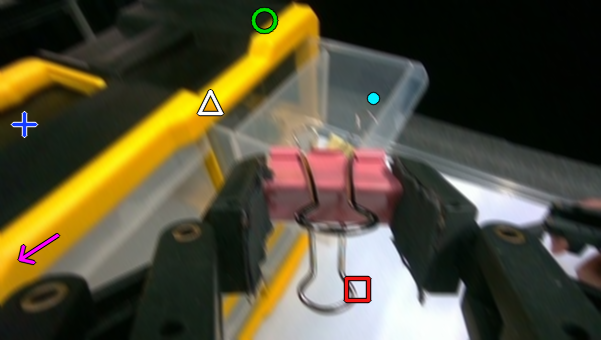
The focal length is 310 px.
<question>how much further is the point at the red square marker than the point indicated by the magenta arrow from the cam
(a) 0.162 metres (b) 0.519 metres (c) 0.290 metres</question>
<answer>(c) 0.290 metres</answer>
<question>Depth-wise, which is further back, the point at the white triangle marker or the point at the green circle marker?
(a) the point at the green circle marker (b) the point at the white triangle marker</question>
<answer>(a) the point at the green circle marker</answer>
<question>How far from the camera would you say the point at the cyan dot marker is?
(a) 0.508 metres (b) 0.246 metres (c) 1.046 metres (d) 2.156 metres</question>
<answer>(b) 0.246 metres</answer>
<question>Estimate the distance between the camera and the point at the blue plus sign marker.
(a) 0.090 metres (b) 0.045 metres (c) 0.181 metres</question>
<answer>(c) 0.181 metres</answer>
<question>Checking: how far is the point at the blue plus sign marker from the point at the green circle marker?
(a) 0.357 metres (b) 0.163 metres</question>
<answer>(b) 0.163 metres</answer>
